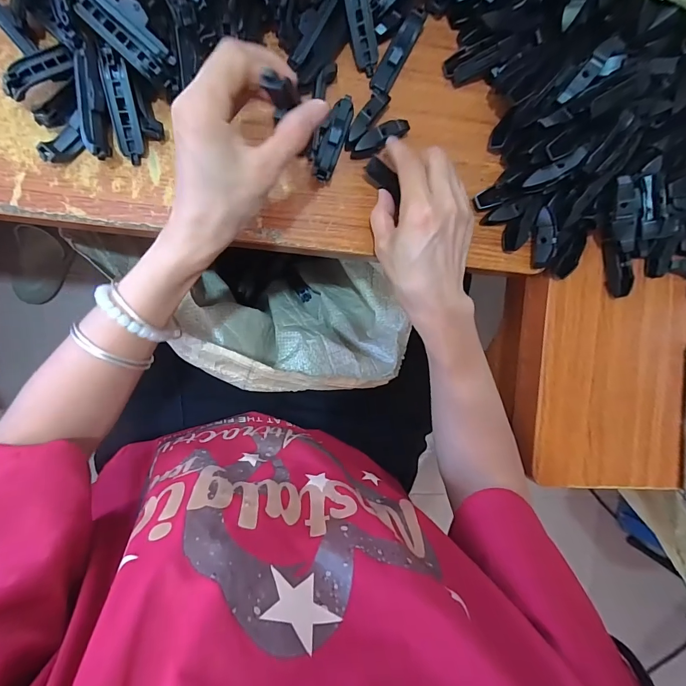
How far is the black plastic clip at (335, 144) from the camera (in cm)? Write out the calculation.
Opposite edges: (347, 95), (320, 181)
Real span ≈ 7.5 cm
Span in pixels = √((347 - 320)² + (181 - 95)²) = 90 px
Focal length ≈ 370 px
Distance from the camera = focal length · real span / span in pixels = 370 · 7.5 / 90 = 30.8 cm
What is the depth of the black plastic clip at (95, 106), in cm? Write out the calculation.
Opposite edges: (84, 39), (98, 159)
Real span ≈ 8.8 cm
Span in pixels = √((98 - 84)² + (159 - 39)²) = 121 px
Distance from the camera = focal length · real span / span in pixels = 370 · 8.8 / 121 = 26.9 cm
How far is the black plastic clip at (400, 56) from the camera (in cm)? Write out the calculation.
Opposite edges: (420, 10), (376, 93)
Real span ≈ 8.0 cm
Span in pixels = √((420 - 376)² + (93 - 10)²) = 94 px
Distance from the camera = focal length · real span / span in pixels = 370 · 8.0 / 94 = 31.5 cm
